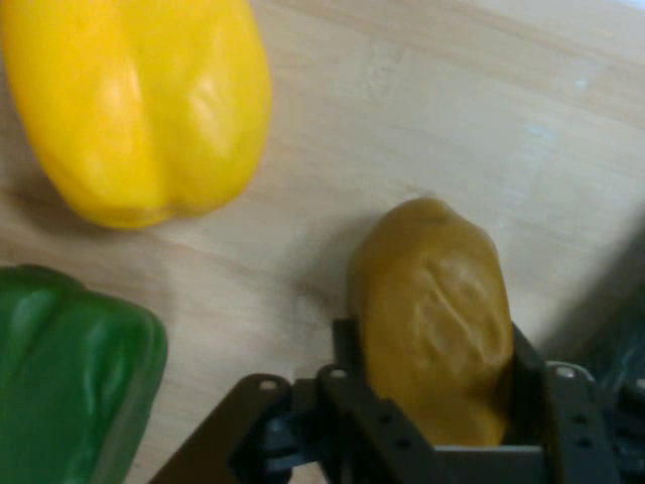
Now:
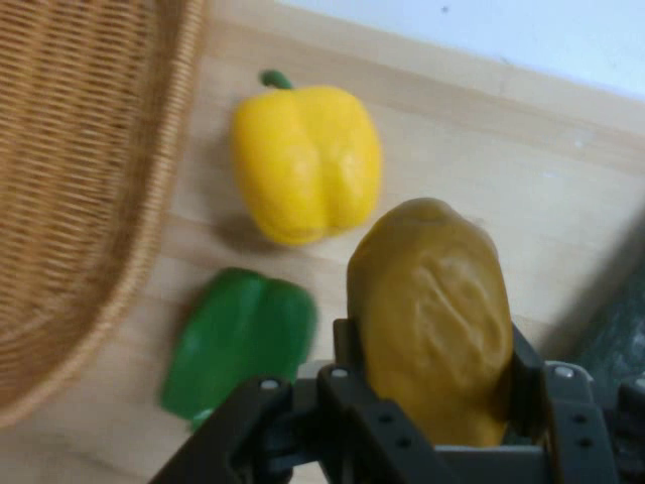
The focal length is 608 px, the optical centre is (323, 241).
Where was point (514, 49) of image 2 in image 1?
out of view
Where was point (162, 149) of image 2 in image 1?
out of view
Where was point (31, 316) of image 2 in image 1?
out of view
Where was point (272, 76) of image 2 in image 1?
out of view
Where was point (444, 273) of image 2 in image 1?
moved
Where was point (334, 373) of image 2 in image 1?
on the gripper
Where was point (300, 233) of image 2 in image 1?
[122, 214]
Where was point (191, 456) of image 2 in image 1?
on the gripper
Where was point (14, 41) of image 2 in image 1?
out of view
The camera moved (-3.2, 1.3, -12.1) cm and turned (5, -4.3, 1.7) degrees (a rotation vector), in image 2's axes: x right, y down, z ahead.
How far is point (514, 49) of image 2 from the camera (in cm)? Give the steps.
In image 1: out of view, so can't triangulate
Depth by eye ≈ 35.2 cm
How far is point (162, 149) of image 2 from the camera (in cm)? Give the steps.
In image 1: out of view, so can't triangulate
Depth by eye ≈ 27.1 cm
